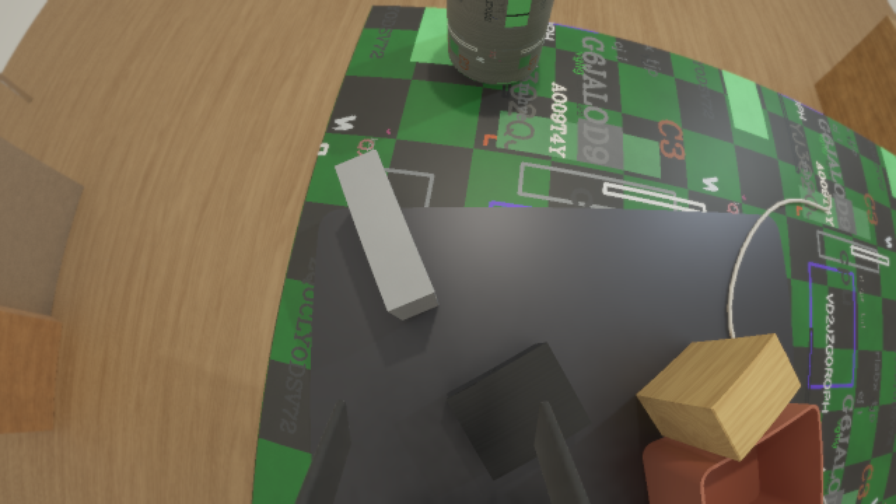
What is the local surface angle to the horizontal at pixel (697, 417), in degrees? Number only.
90
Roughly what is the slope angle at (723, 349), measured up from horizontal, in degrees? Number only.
90
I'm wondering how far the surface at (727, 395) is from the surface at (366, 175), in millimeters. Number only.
214
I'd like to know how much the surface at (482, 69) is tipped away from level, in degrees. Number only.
90
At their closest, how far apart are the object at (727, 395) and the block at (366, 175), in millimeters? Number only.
142
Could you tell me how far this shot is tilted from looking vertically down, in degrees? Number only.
14
